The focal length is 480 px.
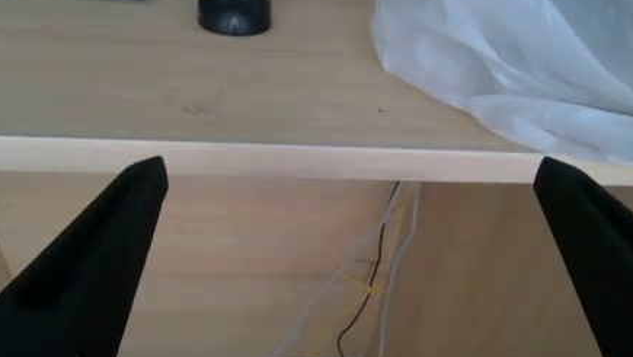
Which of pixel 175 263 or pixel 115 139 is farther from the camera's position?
pixel 175 263

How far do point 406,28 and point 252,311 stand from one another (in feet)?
2.65

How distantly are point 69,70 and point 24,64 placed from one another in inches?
1.05

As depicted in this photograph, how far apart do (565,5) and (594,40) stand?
0.02 meters

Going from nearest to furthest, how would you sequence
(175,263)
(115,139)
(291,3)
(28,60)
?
(115,139) → (28,60) → (291,3) → (175,263)

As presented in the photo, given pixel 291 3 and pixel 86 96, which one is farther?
pixel 291 3

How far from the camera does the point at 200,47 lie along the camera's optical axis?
0.994ft

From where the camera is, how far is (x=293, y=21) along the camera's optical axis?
35.5 cm

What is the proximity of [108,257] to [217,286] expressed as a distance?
863 mm

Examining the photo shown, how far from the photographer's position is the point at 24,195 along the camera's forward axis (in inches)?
29.27

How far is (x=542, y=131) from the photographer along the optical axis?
23.3cm

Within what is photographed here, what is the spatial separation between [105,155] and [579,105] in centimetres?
22.2

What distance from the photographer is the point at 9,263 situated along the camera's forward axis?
2.714 ft

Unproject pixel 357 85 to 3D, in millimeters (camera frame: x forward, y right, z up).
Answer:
(276, 23, 54)

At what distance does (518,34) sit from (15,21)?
0.31 metres

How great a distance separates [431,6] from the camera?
25.4 cm

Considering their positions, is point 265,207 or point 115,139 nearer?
point 115,139

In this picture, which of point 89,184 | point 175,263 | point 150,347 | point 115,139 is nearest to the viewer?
point 115,139

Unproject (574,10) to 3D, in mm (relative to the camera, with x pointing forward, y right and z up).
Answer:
(215, 117, 76)

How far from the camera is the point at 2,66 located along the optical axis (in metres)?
0.26

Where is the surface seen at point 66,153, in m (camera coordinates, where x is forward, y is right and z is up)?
(0.213, -0.114, 0.011)

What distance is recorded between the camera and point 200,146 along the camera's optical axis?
0.22 meters

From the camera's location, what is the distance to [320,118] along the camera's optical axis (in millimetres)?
242
